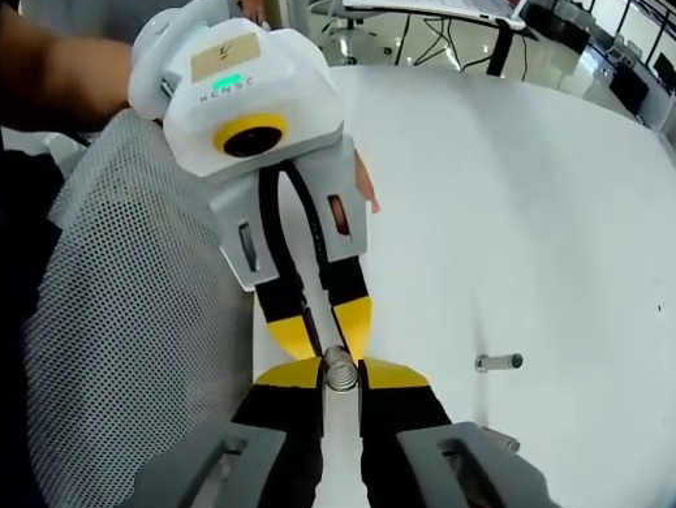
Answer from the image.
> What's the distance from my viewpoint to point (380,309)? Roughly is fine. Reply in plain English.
Point (380,309) appears at a camera distance of 24cm.
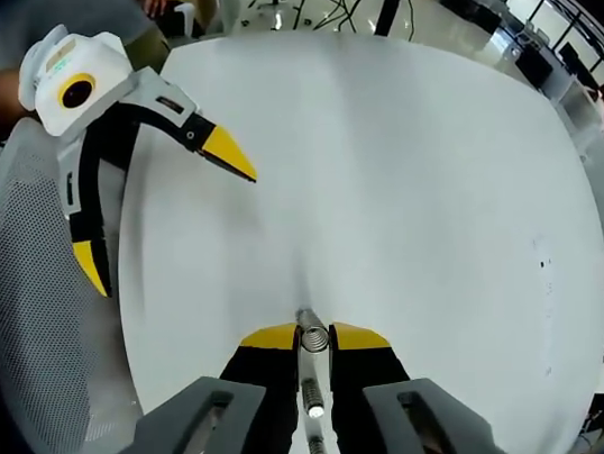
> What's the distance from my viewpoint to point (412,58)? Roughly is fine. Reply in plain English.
Point (412,58) appears at a camera distance of 33cm.
